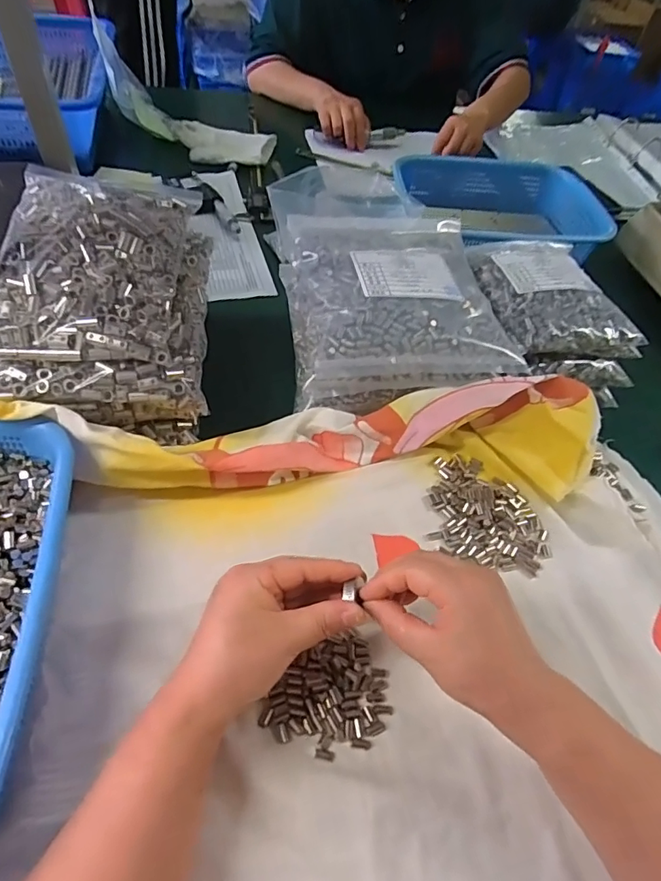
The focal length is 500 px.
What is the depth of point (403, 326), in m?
0.457
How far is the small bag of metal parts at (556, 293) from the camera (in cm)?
52.0
